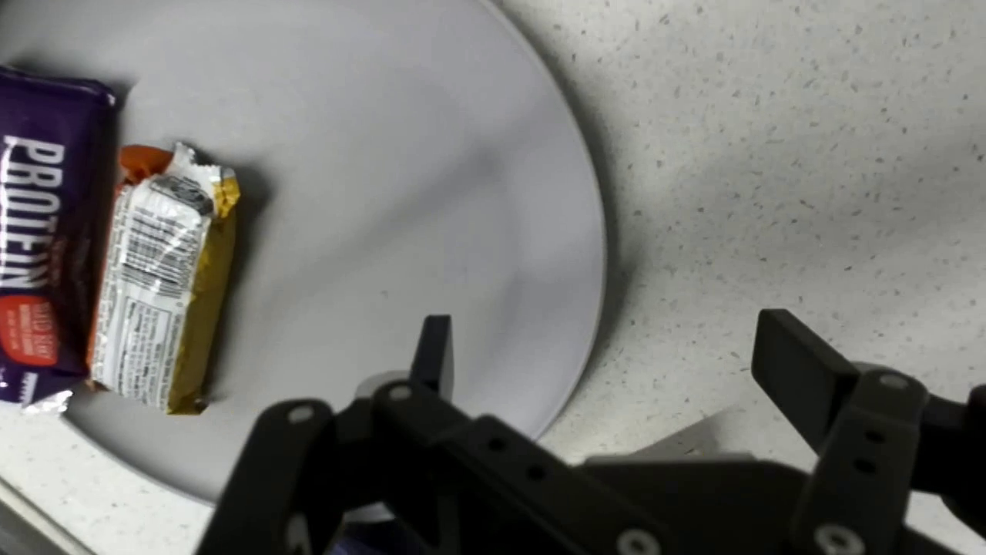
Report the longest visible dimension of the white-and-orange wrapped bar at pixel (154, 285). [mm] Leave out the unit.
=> 111
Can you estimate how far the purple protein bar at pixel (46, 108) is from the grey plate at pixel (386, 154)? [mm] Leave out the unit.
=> 121
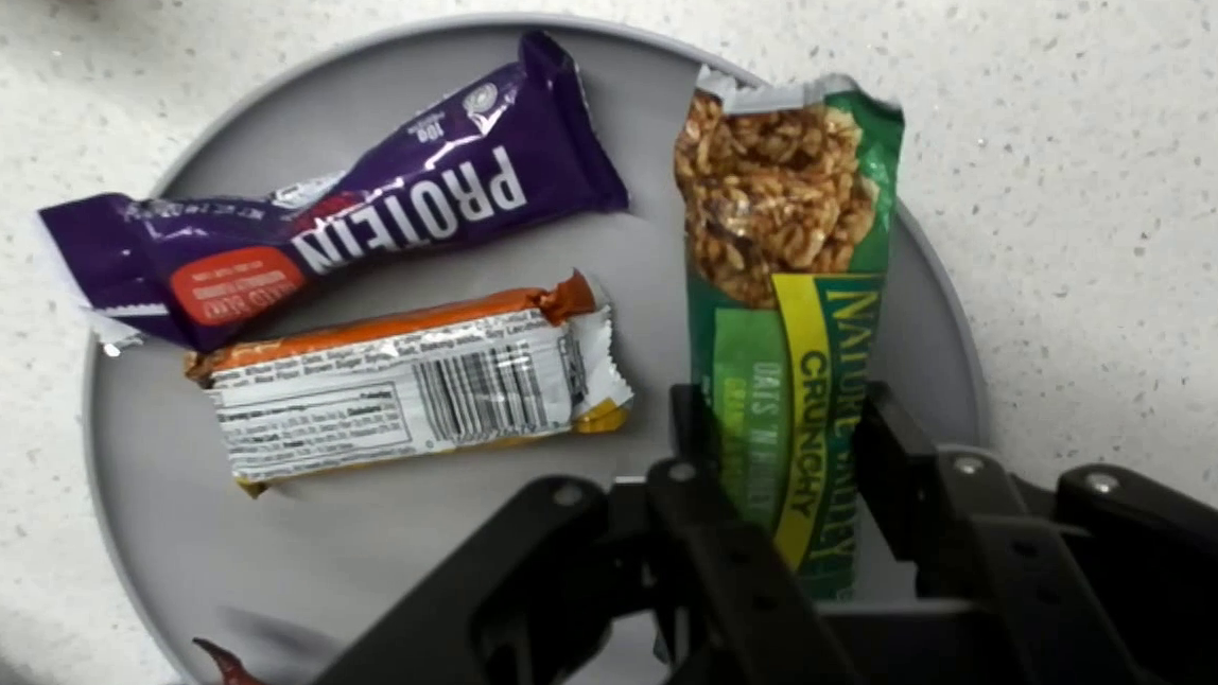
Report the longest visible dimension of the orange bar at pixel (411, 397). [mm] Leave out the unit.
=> 111
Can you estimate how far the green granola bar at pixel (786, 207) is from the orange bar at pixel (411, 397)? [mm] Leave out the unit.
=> 116
